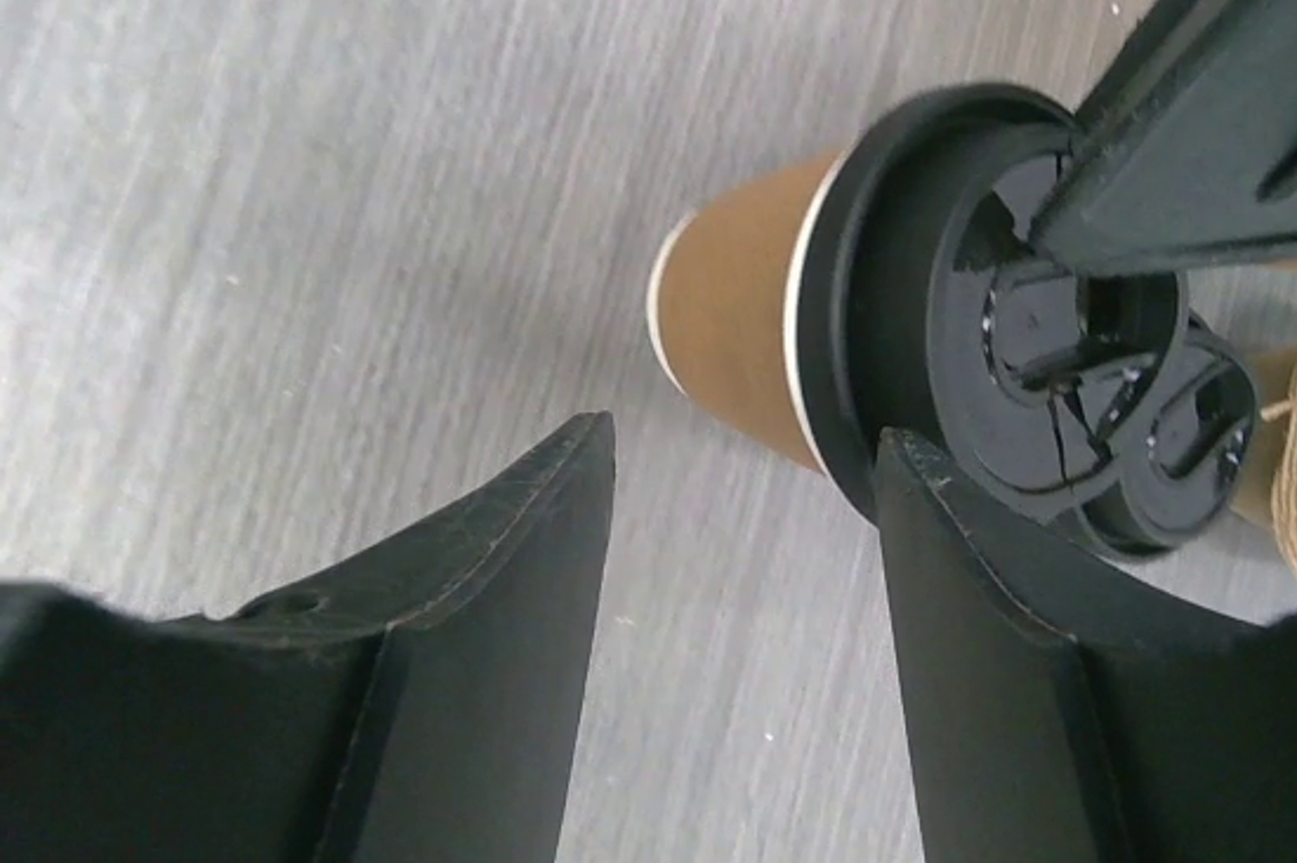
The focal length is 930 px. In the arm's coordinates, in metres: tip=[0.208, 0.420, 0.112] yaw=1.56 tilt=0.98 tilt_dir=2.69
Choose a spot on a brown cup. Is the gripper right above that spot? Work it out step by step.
Brown cup: at (720, 302)
Spot straight below the gripper: (544, 400)
Error right in the image ≈ 0.015 m
Error up in the image ≈ 0.023 m
Image right, in the arm's axes = (cos(yaw), sin(yaw)) = (cos(1.56), sin(1.56)) = (0.011, 1.000)
Image up, in the arm's axes = (-sin(yaw), cos(yaw)) = (-1.000, 0.011)
Move = error right · image right + error up · image up = 0.015 · (0.011, 1.000) + 0.023 · (-1.000, 0.011) = (-0.023, 0.015) m
Target = tip + move = (0.208, 0.420) + (-0.023, 0.015) = (0.185, 0.435) m
Distance to move = √((-0.023)² + 0.015²) = 0.027 m
Lined up (within 0.02 m)? 0.027 ≥ 0.02, so no
